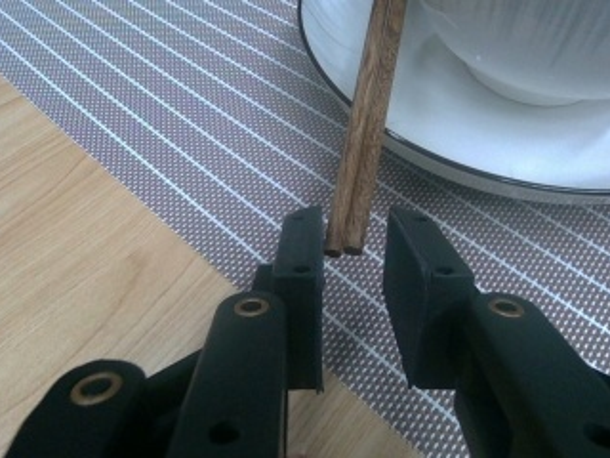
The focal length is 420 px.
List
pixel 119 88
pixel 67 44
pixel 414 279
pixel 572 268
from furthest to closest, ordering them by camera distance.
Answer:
1. pixel 67 44
2. pixel 119 88
3. pixel 572 268
4. pixel 414 279

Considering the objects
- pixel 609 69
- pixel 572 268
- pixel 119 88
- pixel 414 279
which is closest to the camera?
pixel 414 279

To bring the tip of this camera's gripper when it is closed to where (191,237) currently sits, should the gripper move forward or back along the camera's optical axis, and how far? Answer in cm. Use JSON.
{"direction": "forward", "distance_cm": 3.4}

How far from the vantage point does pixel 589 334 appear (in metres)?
0.120

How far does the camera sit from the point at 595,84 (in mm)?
117

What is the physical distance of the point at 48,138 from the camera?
0.583 feet

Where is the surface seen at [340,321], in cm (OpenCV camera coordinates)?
(1.1, 2.9, 12.8)

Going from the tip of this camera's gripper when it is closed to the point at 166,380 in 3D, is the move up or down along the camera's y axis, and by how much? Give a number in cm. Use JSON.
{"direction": "down", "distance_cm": 1.7}

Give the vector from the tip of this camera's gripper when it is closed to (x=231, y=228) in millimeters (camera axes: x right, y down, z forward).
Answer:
(-39, -8, 35)

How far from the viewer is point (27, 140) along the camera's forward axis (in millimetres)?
178

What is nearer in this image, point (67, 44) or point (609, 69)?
point (609, 69)

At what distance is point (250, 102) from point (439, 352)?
137 millimetres

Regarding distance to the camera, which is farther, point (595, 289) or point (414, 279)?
point (595, 289)

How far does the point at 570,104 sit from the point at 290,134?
10.8cm

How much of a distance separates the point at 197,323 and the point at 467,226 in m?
0.096

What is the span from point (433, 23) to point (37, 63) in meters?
0.186

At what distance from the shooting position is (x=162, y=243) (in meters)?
0.147

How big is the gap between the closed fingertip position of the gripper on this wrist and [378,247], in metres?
0.029

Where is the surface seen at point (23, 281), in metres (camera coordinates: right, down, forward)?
(-0.096, 0.018, 0.143)

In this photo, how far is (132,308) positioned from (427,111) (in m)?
0.128

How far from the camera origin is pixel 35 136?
179 mm

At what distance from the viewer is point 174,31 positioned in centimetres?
21.0

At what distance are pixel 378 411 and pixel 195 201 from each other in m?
0.095

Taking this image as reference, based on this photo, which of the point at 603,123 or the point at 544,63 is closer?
the point at 544,63

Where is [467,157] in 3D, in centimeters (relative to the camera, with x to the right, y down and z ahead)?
(5.8, -2.5, 14.4)

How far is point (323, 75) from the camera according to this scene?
0.453ft

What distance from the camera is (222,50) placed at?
199 millimetres
